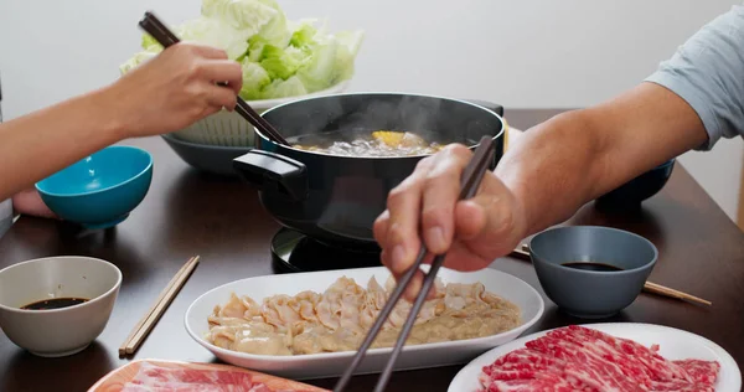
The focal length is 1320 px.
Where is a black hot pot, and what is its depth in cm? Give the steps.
Position in the image: (352, 180)
Endpoints: (258, 190), (499, 106)
Apparent span = sqrt((499 - 258)**2 + (190 - 106)**2) = 255 px
Actual span ~ 25.0 cm
Depth = focal length * actual span / apparent span = 1320 * 25.0 / 255 = 129.4 cm
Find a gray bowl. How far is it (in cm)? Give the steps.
Position in the image: (592, 282)
Endpoints: (532, 262), (650, 272)
Apparent span = sqrt((650 - 532)**2 + (272 - 262)**2) = 118 px
Actual span ~ 11.2 cm
Depth = focal length * actual span / apparent span = 1320 * 11.2 / 118 = 125.3 cm
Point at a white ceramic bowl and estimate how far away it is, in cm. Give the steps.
Position in the image: (237, 124)
Endpoints: (176, 138), (350, 81)
Apparent span = sqrt((350 - 176)**2 + (138 - 81)**2) = 183 px
Actual span ~ 22.1 cm
Depth = focal length * actual span / apparent span = 1320 * 22.1 / 183 = 159.4 cm
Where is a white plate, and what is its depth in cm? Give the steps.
Position in the image: (373, 355)
Endpoints: (187, 328), (542, 313)
Apparent span = sqrt((542 - 187)**2 + (328 - 313)**2) = 355 px
Actual span ~ 31.9 cm
Depth = focal length * actual span / apparent span = 1320 * 31.9 / 355 = 118.6 cm
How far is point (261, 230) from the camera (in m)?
1.476
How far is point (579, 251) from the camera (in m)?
1.330
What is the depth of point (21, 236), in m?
1.456
